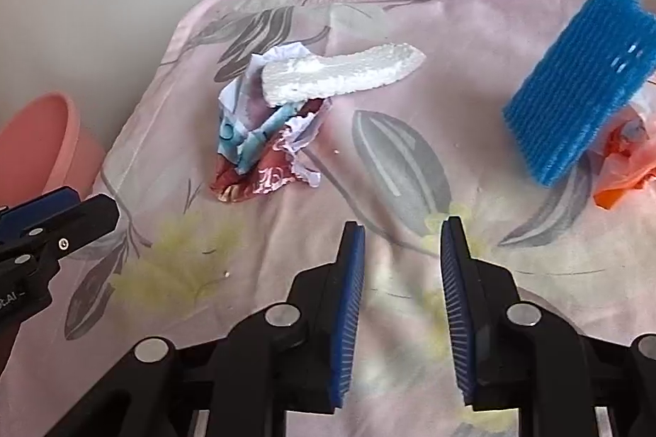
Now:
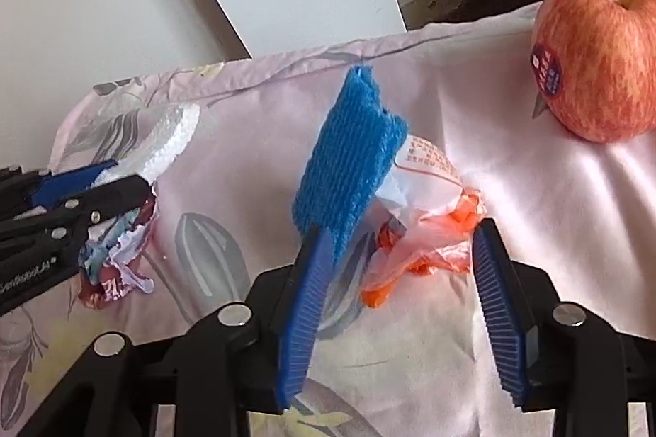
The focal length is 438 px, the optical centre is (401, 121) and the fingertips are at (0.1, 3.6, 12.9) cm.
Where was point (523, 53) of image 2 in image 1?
out of view
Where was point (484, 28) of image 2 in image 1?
out of view
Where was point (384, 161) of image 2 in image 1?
out of view
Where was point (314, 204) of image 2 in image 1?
[548, 103]
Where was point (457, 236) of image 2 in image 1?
out of view
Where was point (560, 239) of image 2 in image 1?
out of view
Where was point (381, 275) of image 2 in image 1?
[624, 176]
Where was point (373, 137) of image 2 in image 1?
[648, 37]
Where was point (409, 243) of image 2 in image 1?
[653, 147]
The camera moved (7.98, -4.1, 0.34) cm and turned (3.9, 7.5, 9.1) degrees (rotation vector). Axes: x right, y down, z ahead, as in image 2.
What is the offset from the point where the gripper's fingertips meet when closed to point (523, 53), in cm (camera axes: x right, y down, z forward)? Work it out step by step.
In image 1: out of view, so can't triangulate
Estimated depth ≈ 24.1 cm
Right of the camera ≈ 7.0 cm
Down from the camera ≈ -3.9 cm
From the fingertips = (right, down, depth) − fingertips = (7.0, -3.9, 24.1) − (0.1, 3.6, 12.9) = (6.9, -7.5, 11.2) cm
If I closed now, would that point be between the fingertips? no
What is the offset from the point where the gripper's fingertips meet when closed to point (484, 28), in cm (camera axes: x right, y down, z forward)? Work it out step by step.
In image 1: out of view, so can't triangulate
Estimated depth ≈ 25.8 cm
Right of the camera ≈ 5.0 cm
Down from the camera ≈ -5.6 cm
From the fingertips = (right, down, depth) − fingertips = (5.0, -5.6, 25.8) − (0.1, 3.6, 12.9) = (4.9, -9.2, 12.9) cm
If I closed now, would that point be between the fingertips? no
